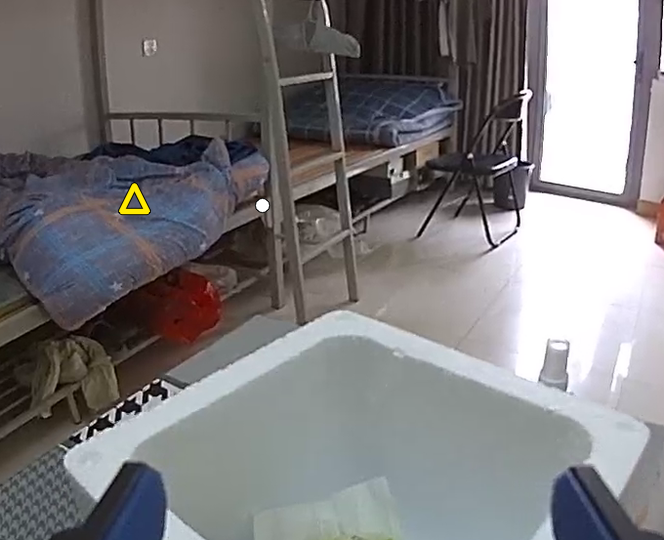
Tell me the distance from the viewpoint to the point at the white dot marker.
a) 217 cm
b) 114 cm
a
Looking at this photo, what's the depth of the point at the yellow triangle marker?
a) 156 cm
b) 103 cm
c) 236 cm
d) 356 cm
a
